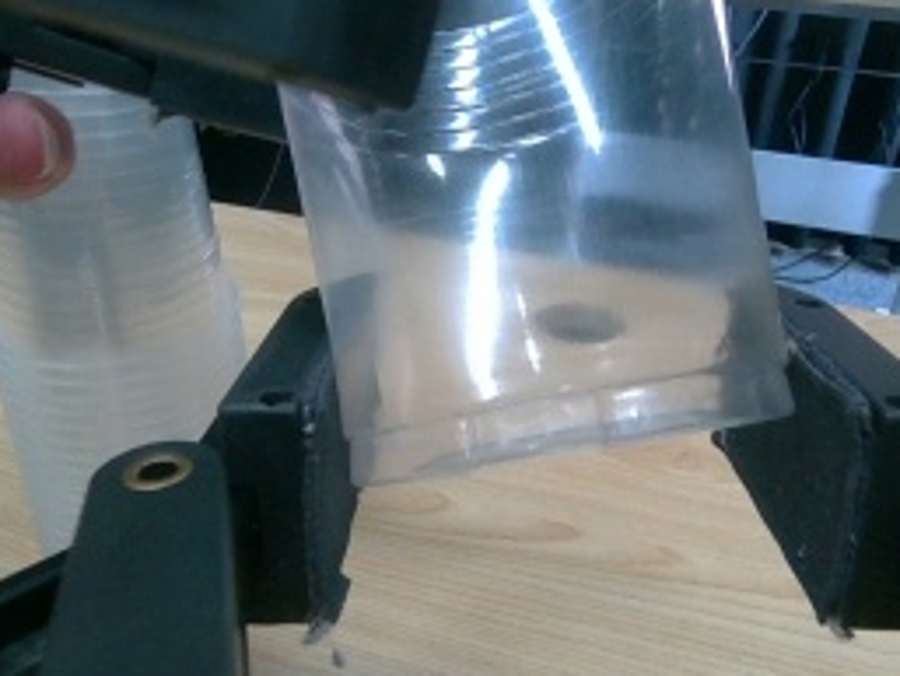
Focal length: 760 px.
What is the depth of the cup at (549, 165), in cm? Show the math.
Physical span ≈ 4.6 cm
Opposite edges: (307, 209), (744, 131)
Apparent span = √((744 − 307)² + (209 − 131)²) = 444 px
Depth = focal length × physical span ÷ apparent span = 760 × 4.6 ÷ 444 = 7.9 cm
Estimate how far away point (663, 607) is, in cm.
25.2
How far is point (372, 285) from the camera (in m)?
0.076
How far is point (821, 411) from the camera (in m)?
0.078
